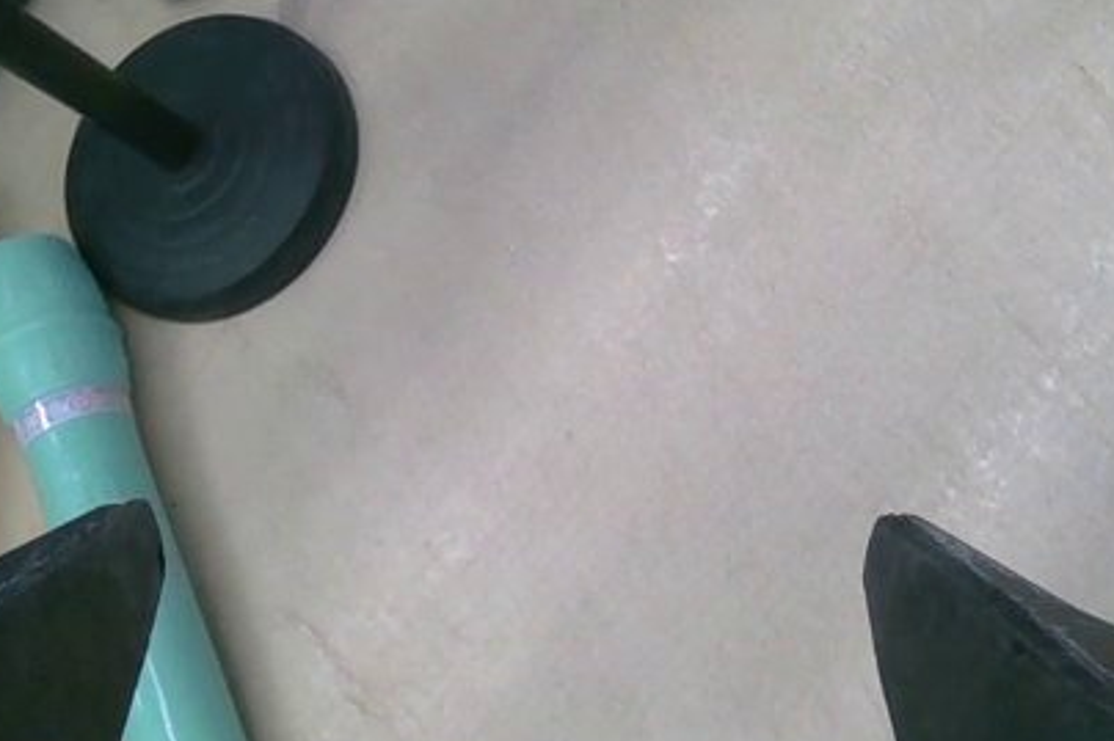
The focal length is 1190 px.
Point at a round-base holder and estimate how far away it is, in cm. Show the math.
Position in the image: (199, 235)
Edge pixels: (129, 303), (297, 35)
Apparent size = sqrt((297 - 129)**2 + (303 - 35)**2) = 316 px
Real size ~ 10.7 cm
Distance = focal length * real size / apparent size = 1190 * 10.7 / 316 = 40.3 cm
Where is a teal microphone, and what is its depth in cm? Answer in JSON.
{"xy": [53, 370], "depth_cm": 37.2}
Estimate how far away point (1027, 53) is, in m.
0.341
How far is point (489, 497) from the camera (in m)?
0.358
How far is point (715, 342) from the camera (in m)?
0.348
